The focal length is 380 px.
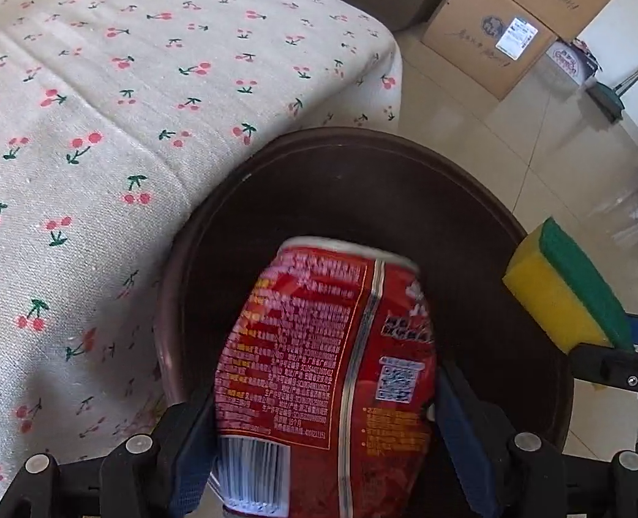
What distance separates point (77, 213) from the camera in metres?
0.11

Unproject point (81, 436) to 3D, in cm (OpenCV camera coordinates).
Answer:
(-11.9, 8.6, 14.3)

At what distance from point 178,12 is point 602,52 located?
271.5 centimetres

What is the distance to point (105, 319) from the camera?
122 mm

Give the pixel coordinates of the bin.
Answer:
(479, 242)

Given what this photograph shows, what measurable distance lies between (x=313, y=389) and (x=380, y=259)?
3.9cm

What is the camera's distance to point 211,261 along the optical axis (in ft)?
0.58

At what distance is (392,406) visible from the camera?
3.63 inches

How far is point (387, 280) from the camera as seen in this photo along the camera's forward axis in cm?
10.1

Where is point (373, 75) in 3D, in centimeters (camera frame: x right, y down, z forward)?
(4.4, -15.4, 28.4)

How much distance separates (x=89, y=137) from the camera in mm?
131

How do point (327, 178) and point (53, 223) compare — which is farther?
point (327, 178)

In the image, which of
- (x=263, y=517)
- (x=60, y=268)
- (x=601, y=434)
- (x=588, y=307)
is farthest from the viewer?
(x=601, y=434)

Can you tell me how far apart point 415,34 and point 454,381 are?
1235 mm

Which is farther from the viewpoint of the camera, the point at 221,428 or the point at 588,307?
the point at 588,307

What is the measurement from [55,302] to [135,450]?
61 millimetres

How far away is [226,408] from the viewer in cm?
8.9

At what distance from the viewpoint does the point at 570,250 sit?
15.9cm
